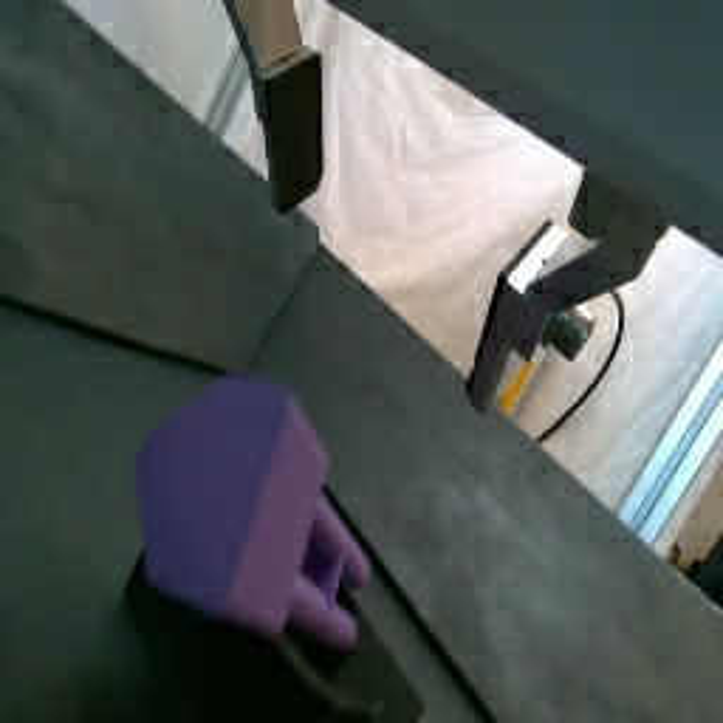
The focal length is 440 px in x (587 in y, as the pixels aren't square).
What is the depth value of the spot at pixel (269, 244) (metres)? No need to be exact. 0.56
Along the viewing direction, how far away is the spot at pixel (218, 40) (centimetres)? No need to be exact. 96
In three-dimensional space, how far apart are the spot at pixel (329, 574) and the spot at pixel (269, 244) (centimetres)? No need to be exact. 41
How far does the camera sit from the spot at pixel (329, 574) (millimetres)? 211
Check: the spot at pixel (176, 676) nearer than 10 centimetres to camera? No.
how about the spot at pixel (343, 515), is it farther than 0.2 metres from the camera Yes.
